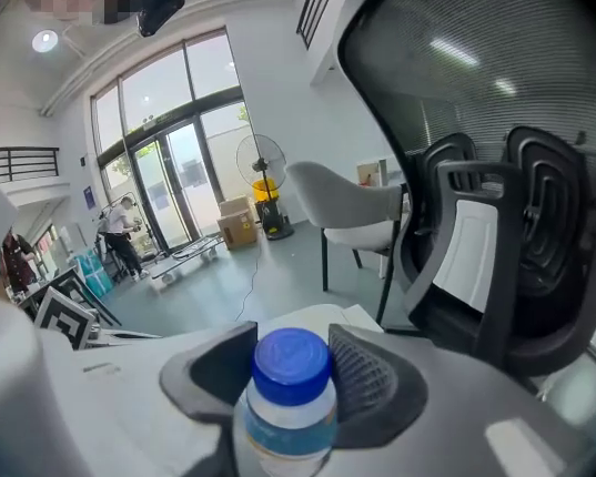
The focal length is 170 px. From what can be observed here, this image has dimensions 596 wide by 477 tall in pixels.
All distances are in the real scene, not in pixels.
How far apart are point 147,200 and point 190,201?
99.6 centimetres

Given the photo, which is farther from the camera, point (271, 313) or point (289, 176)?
point (271, 313)

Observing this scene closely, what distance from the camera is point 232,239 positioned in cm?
243.9

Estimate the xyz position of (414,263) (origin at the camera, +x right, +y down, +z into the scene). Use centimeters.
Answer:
(28.9, 6.1, 36.7)

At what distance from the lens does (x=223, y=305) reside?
116.7 cm

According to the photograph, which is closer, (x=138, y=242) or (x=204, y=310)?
(x=204, y=310)

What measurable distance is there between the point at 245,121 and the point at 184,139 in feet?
4.059

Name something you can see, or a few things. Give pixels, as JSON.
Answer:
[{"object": "bottle", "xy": [289, 406]}]

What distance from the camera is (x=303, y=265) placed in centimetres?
148.4

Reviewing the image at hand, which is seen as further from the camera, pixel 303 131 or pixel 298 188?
pixel 303 131

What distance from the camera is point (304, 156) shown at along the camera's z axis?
9.256 feet

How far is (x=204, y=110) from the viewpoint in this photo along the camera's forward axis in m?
2.459

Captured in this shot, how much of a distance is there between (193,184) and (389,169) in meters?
4.018

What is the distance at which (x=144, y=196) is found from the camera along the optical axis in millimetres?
2632

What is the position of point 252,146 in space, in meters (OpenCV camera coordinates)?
(-0.853, -1.746, 2.890)

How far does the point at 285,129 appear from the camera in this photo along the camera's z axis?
2638mm

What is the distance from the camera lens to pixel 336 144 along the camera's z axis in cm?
286.7

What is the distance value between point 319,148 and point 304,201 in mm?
2664
